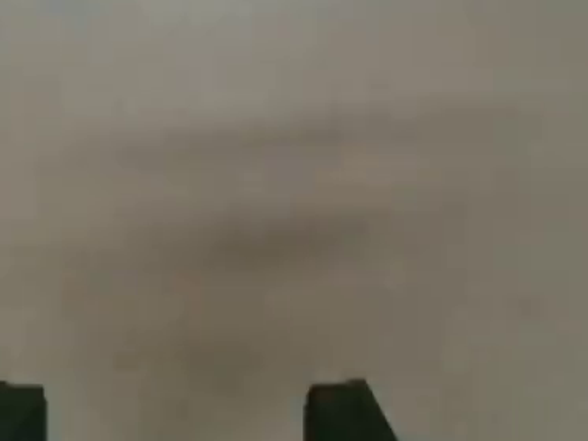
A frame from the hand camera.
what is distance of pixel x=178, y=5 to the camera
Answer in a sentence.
Seen from the camera, pixel x=178, y=5 lies at a depth of 44.3 centimeters.
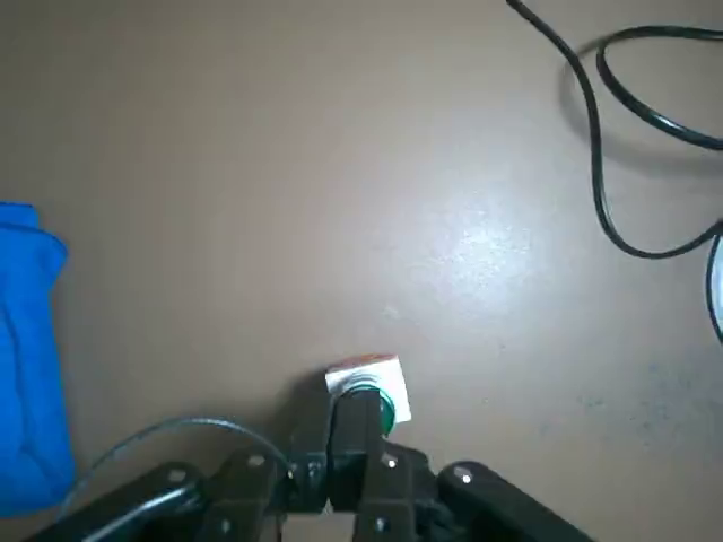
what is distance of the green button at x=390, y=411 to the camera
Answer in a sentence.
Seen from the camera, the green button at x=390, y=411 lies at a depth of 19.7 centimeters.
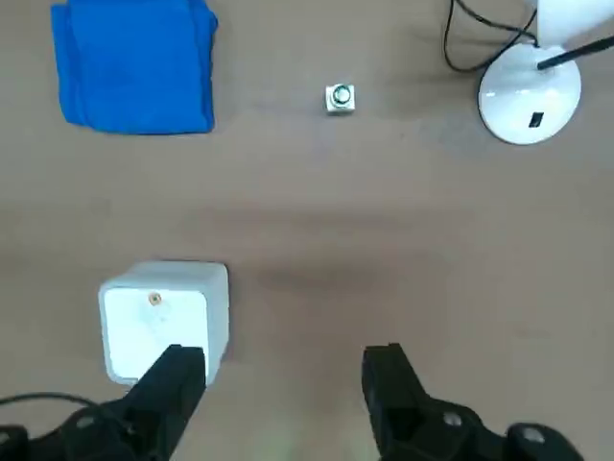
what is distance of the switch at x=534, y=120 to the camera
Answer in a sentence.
Seen from the camera, the switch at x=534, y=120 lies at a depth of 52.1 centimeters.
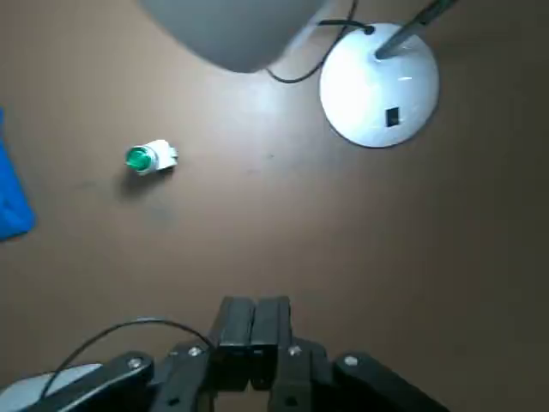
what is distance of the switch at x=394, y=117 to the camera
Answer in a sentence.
Seen from the camera, the switch at x=394, y=117 lies at a depth of 38.1 centimeters.
